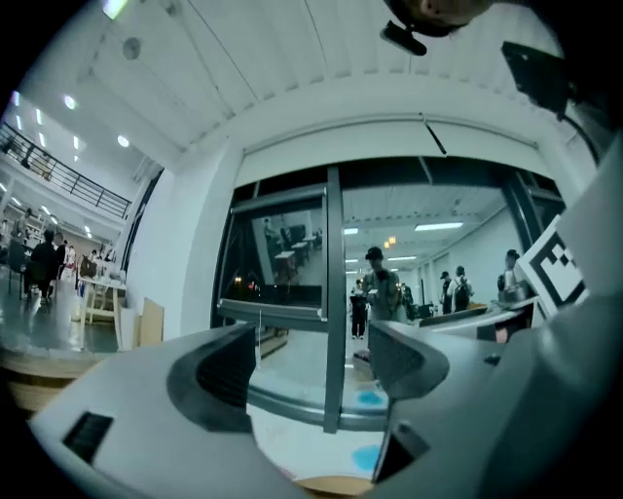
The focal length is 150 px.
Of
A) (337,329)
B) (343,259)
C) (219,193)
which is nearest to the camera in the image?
(337,329)

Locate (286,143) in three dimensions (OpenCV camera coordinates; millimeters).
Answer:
(-231, -989, 1148)

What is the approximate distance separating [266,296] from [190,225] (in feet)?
2.59

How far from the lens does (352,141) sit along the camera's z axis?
93.0 cm

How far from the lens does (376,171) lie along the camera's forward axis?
111.9 centimetres

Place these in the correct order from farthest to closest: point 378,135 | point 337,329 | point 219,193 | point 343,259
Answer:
1. point 219,193
2. point 378,135
3. point 343,259
4. point 337,329

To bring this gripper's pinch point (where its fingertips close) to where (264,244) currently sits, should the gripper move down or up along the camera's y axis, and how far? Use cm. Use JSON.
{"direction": "up", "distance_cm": 11.4}

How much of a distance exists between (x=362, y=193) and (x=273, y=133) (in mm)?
1814

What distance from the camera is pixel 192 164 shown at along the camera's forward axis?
1.33 meters

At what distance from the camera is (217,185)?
104.6 centimetres

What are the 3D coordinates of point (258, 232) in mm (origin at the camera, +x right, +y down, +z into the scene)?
(-416, -155, 1095)

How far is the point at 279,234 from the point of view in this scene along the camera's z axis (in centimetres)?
102.3

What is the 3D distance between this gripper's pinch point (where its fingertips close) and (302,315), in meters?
0.74

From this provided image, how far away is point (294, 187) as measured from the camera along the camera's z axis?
3.548 ft

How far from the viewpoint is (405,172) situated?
105.3 cm

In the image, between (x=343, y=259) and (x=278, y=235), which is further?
(x=278, y=235)

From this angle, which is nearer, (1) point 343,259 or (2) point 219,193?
(1) point 343,259

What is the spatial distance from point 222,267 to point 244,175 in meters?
0.84

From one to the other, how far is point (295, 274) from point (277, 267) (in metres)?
0.14

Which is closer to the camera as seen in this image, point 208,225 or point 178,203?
point 208,225

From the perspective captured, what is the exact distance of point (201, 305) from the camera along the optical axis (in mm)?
866

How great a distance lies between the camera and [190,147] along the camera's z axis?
137.3cm

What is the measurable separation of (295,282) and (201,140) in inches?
81.69

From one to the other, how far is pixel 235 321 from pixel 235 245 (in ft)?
2.18

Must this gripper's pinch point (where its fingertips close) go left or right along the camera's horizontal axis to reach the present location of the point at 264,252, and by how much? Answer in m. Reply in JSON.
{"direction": "left", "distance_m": 0.353}

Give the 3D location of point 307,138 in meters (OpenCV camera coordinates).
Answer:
(-0.043, -0.982, 1.084)

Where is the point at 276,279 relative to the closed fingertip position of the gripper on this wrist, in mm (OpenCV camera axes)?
(-239, 123, 833)
